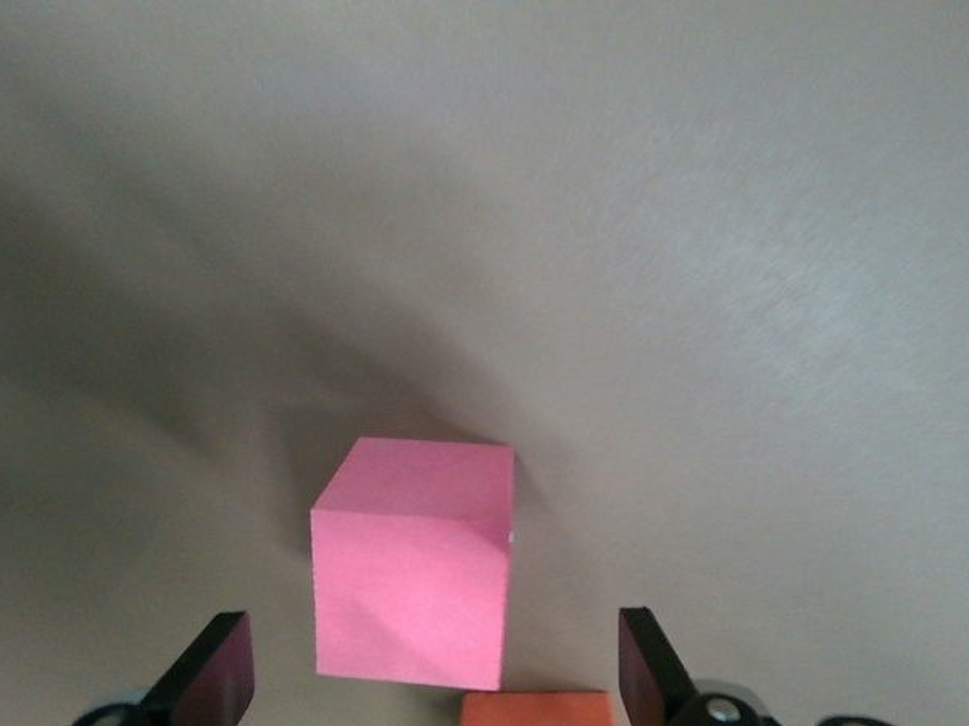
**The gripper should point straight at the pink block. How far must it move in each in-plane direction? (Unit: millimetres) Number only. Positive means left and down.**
(7, -23)

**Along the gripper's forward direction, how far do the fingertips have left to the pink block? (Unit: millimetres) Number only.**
14

